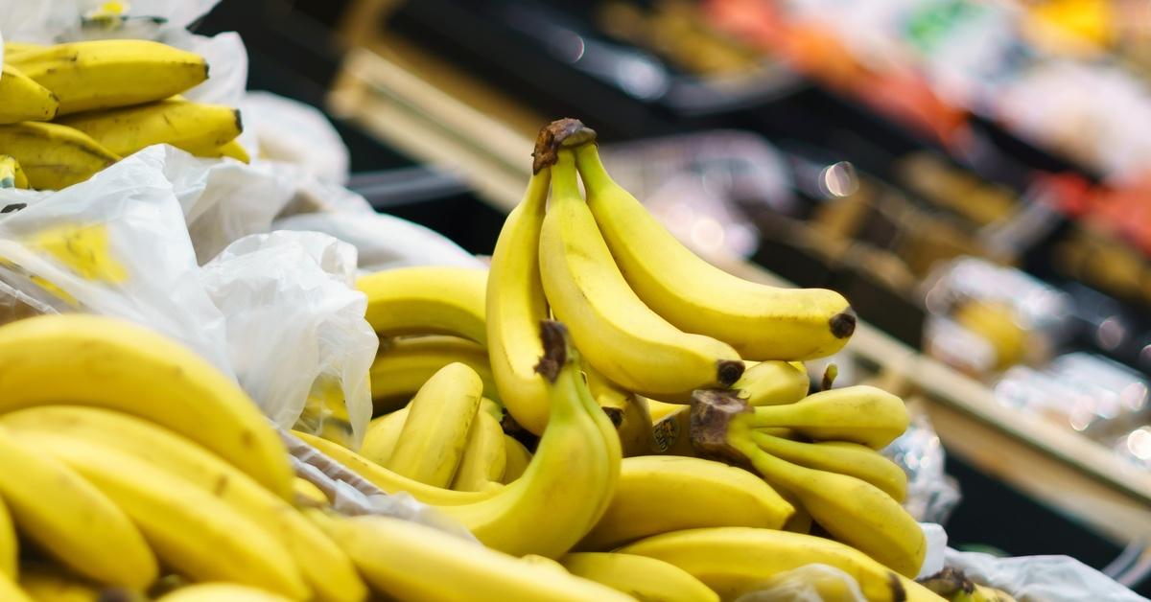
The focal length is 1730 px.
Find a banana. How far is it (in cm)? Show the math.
Pixel: (709, 285)
Edge pixels: (575, 162), (831, 354)
Span in pixels = √((831 − 575)² + (354 − 162)²) = 320 px
Actual span ≈ 17.0 cm
Distance = focal length × actual span / span in pixels = 1730 × 17.0 / 320 = 91.9 cm
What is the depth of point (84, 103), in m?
1.050
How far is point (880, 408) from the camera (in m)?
0.896
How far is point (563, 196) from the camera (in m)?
0.936
